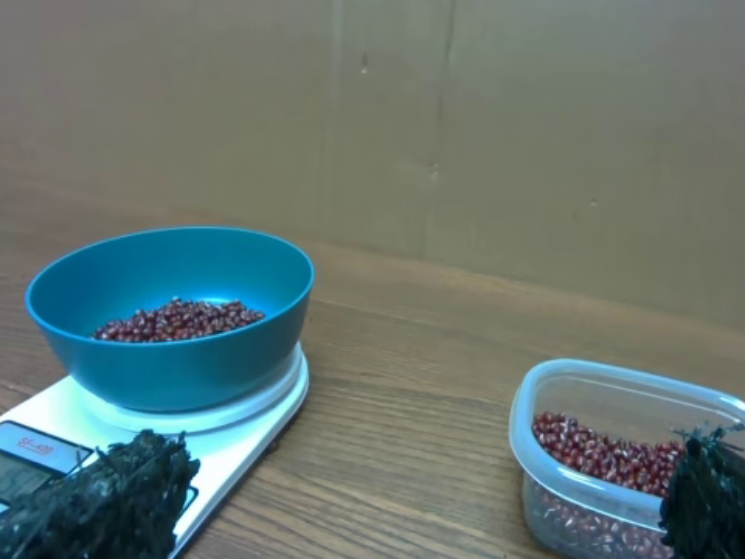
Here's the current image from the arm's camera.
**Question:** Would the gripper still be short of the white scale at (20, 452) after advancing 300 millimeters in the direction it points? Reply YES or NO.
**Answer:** NO

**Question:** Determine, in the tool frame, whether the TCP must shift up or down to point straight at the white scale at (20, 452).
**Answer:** down

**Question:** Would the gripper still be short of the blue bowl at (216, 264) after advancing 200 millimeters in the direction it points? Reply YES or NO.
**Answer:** YES

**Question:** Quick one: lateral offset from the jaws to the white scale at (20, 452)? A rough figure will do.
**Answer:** 239 millimeters to the left

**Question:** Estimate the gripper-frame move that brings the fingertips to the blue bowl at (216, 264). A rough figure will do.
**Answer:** 179 millimeters to the left, 88 millimeters down, 300 millimeters forward

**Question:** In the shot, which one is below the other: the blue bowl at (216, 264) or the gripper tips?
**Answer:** the gripper tips

